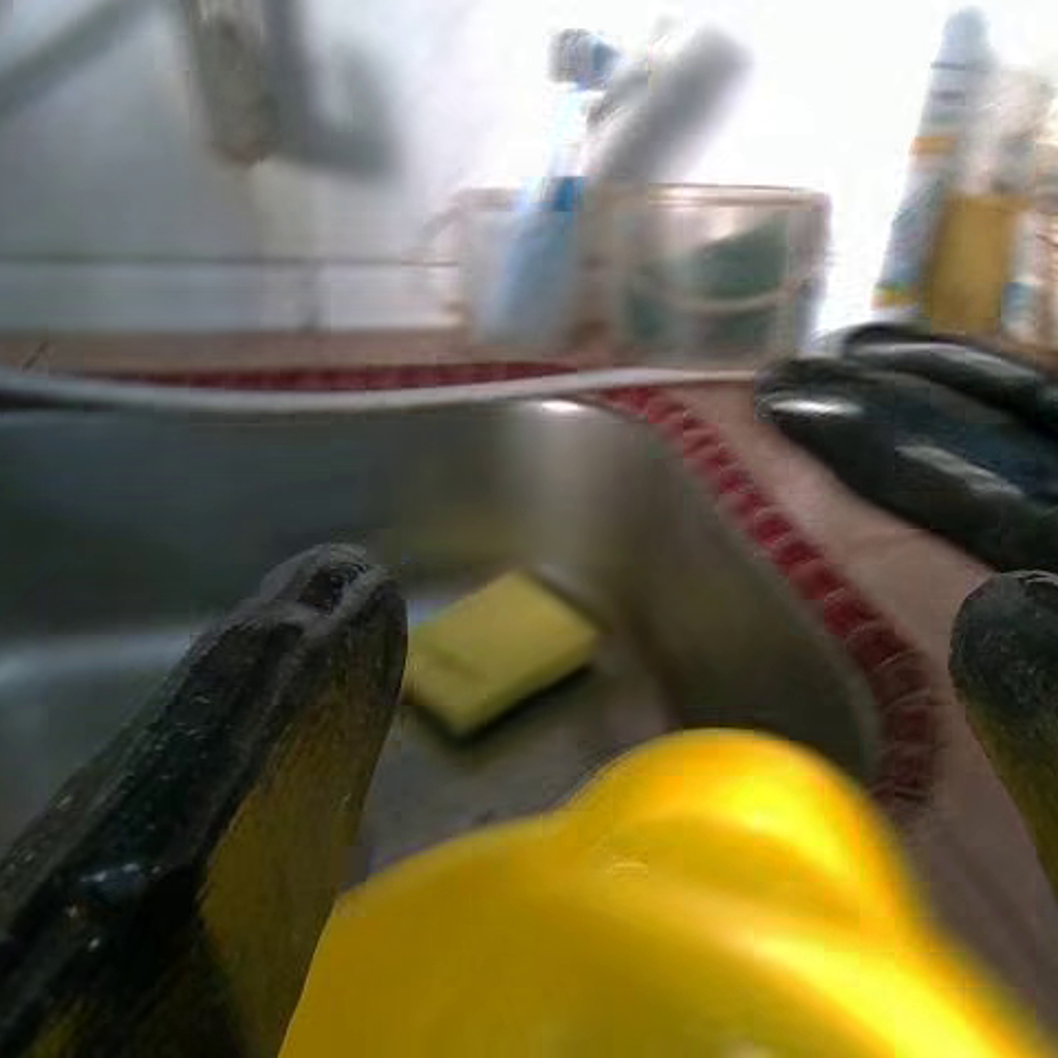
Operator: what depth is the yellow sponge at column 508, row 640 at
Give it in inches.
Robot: Depth: 19.0 inches.
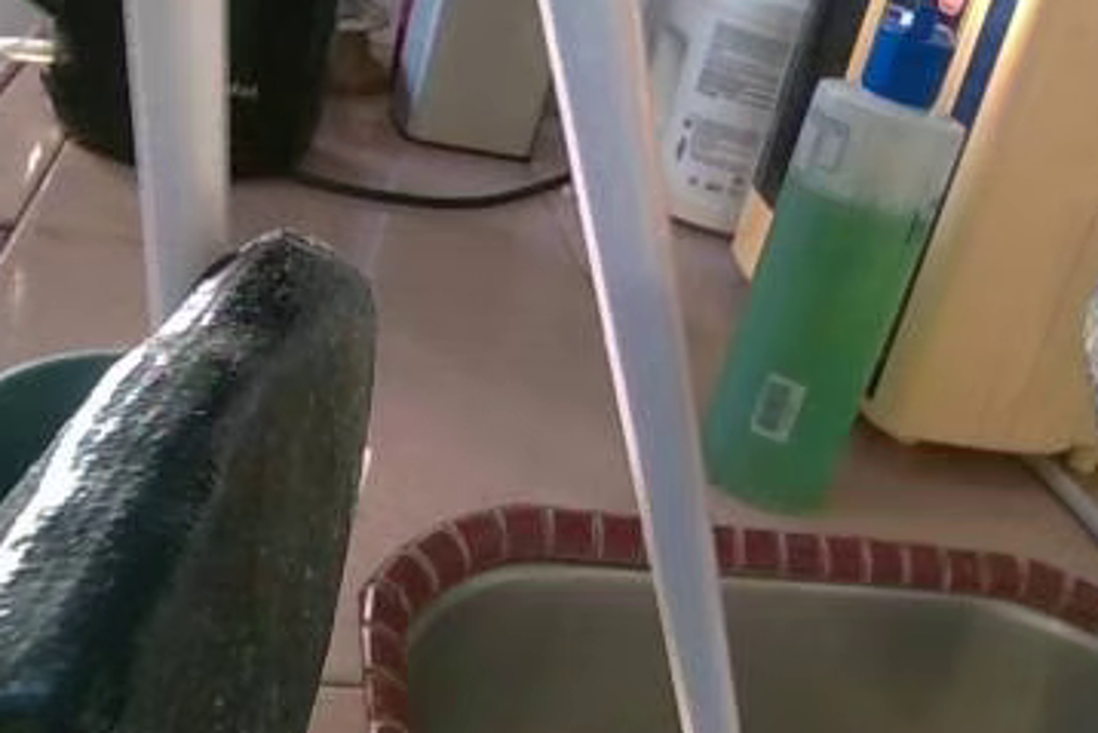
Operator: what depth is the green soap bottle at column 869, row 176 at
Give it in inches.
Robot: Depth: 18.5 inches.
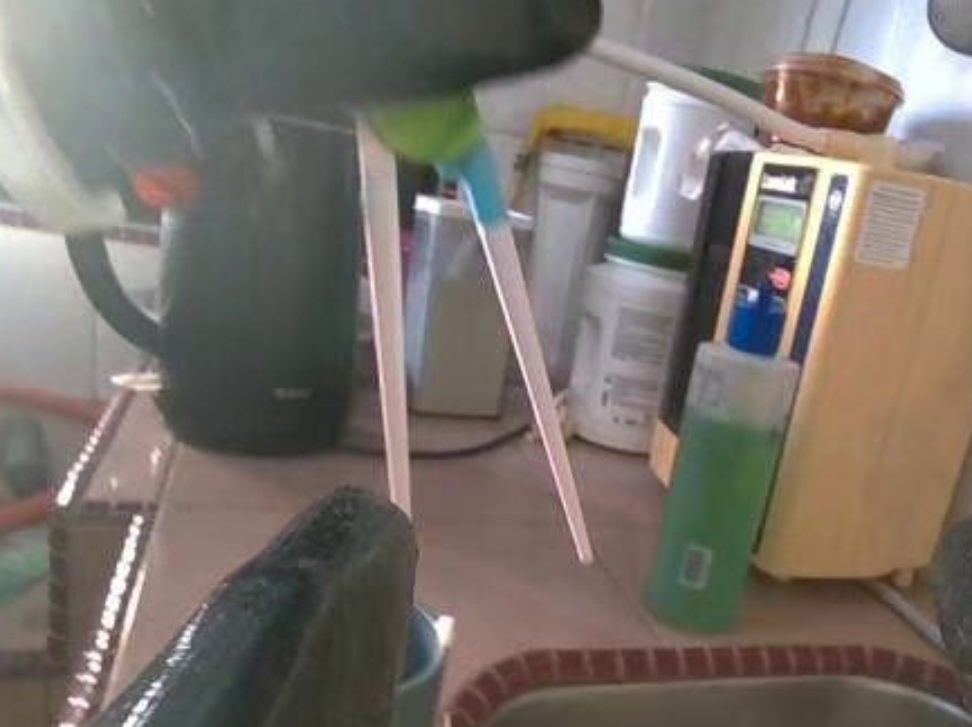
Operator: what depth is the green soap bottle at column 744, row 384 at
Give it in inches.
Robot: Depth: 20.1 inches.
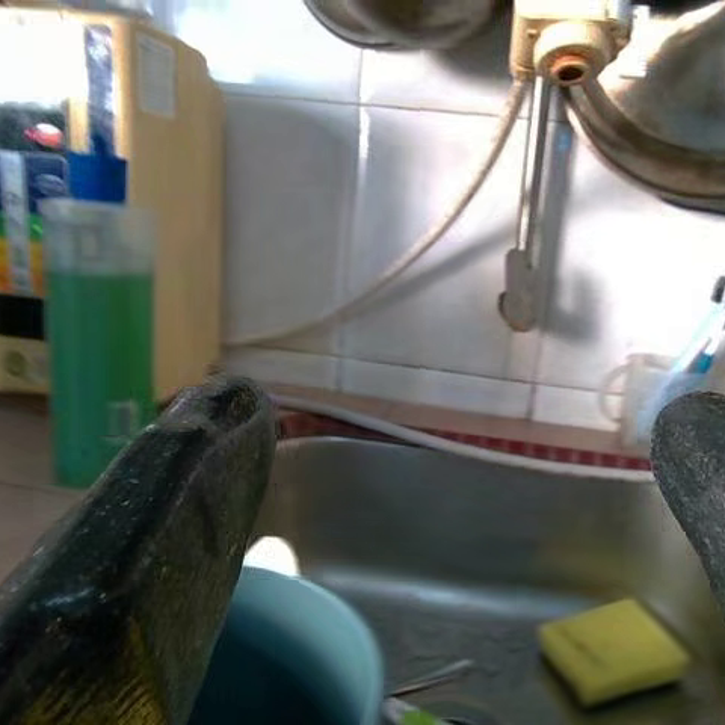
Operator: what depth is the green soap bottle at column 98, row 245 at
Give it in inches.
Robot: Depth: 13.4 inches.
